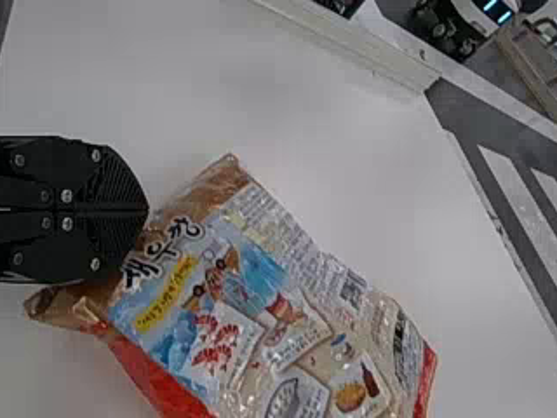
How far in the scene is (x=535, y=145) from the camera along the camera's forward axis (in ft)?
13.959

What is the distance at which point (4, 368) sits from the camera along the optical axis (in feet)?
0.522

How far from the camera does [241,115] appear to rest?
0.350m

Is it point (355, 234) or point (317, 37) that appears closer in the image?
point (355, 234)

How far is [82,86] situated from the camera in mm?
264

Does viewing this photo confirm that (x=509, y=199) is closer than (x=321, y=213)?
No

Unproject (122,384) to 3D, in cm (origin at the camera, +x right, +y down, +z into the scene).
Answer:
(-7.8, 8.7, 18.4)

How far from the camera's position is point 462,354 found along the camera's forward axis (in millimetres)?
355

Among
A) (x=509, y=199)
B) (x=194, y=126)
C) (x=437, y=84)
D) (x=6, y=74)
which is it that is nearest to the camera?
(x=6, y=74)

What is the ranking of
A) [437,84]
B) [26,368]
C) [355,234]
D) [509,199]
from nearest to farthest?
[26,368] → [355,234] → [509,199] → [437,84]

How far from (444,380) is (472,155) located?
299.3 cm

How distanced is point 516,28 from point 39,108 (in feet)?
27.579

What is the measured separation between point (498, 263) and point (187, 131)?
42.1cm

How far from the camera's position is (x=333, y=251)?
32.6 centimetres

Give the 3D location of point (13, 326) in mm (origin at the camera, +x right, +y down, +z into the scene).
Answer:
(-124, 55, 170)

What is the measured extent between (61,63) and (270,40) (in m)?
0.263

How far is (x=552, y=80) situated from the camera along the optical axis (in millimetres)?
6138

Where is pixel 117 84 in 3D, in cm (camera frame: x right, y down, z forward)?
(-12.4, -9.6, 28.3)

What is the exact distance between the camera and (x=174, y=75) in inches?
12.88

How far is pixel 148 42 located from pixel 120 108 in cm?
9.5

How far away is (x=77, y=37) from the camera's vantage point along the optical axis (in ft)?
0.939

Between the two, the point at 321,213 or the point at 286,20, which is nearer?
the point at 321,213

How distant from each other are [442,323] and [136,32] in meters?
0.388
